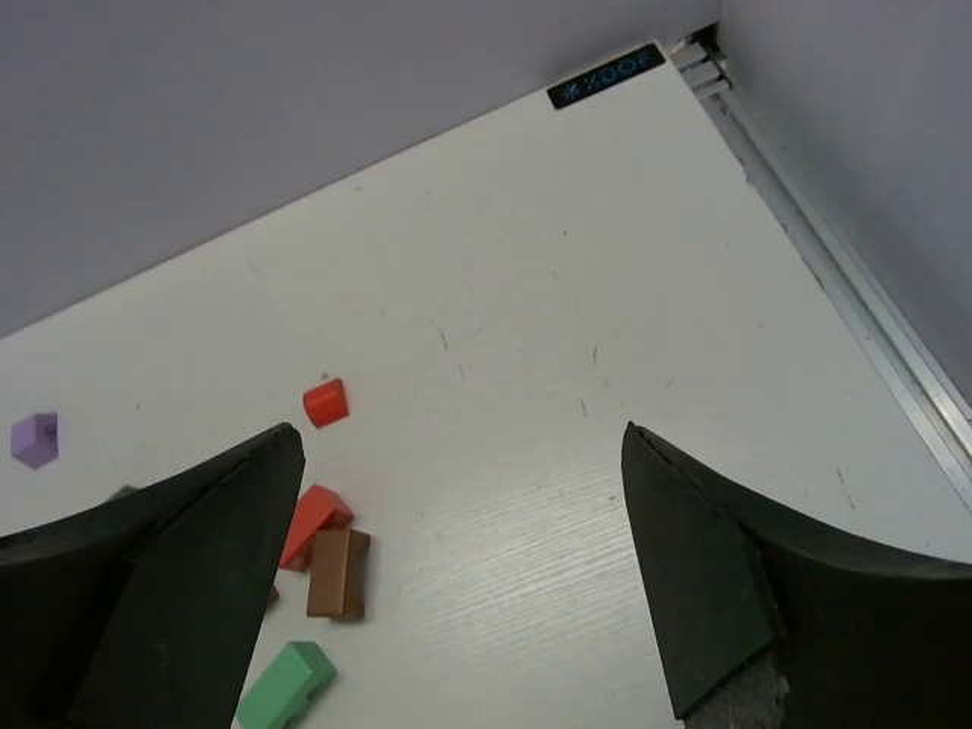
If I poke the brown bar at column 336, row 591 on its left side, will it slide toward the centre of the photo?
Yes.
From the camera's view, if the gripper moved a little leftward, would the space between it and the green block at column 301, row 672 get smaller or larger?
Smaller.
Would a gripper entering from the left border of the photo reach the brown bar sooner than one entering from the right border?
Yes.
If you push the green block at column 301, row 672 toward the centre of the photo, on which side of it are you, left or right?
Left.
